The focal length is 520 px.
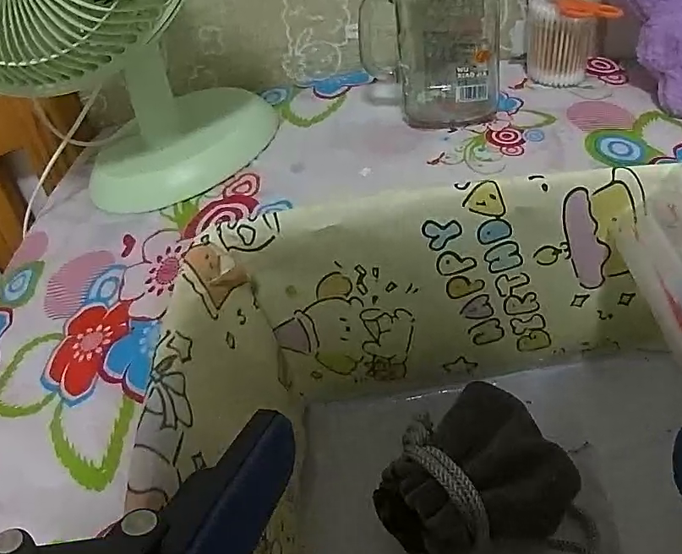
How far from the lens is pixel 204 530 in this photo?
7.7 centimetres

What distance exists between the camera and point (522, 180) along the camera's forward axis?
5.66 inches

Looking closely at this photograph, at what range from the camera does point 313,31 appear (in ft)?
1.50

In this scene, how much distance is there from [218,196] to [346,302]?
0.22 meters

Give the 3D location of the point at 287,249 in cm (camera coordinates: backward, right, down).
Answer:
(-15.4, -1.6, -0.8)

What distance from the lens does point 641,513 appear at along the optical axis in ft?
0.46

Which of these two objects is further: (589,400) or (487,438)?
(589,400)

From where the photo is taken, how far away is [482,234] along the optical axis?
0.492 ft

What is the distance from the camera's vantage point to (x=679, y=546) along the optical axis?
5.00 inches

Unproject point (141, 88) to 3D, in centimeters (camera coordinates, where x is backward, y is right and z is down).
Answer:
(-36.6, -16.2, -14.1)

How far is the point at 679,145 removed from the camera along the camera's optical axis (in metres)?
0.31

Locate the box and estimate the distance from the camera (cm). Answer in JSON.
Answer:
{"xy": [391, 268], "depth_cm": 15.8}

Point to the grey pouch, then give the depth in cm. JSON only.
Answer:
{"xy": [476, 483], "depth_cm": 13.6}

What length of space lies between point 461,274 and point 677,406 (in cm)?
10.0

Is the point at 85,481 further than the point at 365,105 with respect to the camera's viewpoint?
No

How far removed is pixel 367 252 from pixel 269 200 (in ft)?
0.65

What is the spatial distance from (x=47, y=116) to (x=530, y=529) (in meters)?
0.54

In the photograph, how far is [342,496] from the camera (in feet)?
0.58

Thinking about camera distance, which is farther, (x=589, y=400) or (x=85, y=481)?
(x=85, y=481)
